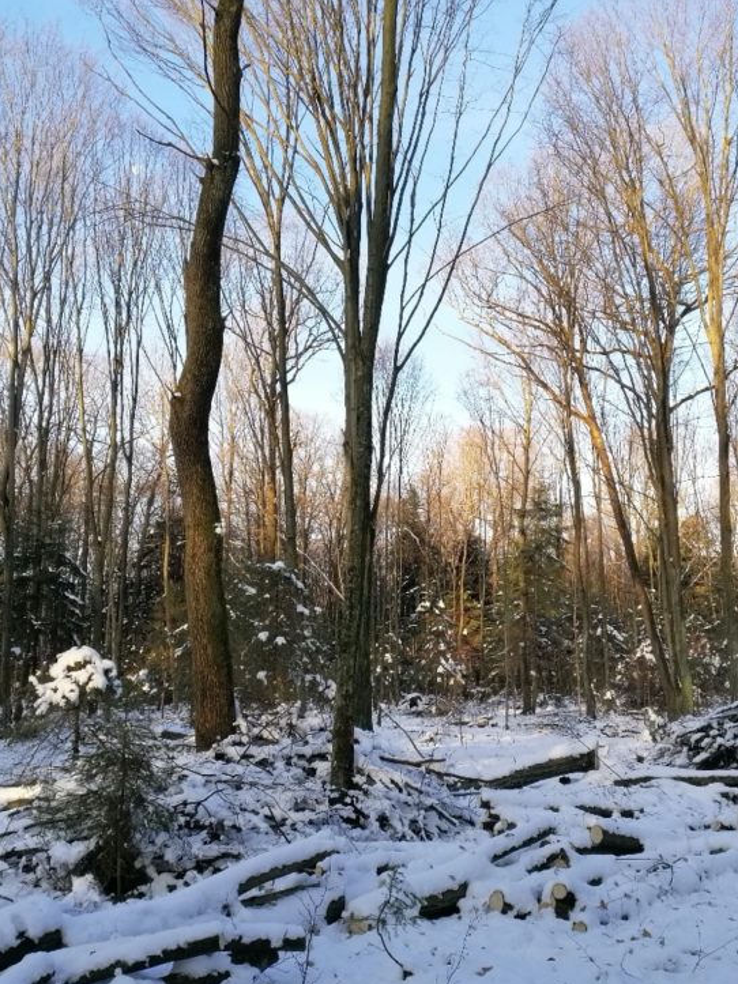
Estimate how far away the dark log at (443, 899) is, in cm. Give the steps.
Opposite edges: (418, 913), (466, 895)
Real size ≈ 27.5 cm
Size in pixels = √((466 − 418)² + (913 − 895)²) = 51 px
Focal length ≈ 820 px
Distance from the camera = focal length × real size / size in pixels = 820 × 27.5 / 51 = 442.2 cm
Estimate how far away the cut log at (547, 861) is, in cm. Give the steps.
Opposite edges: (527, 867), (571, 860)
Real size ≈ 26.8 cm
Size in pixels = √((571 − 527)² + (867 − 860)²) = 45 px
Distance from the camera = focal length × real size / size in pixels = 820 × 26.8 / 45 = 488.4 cm
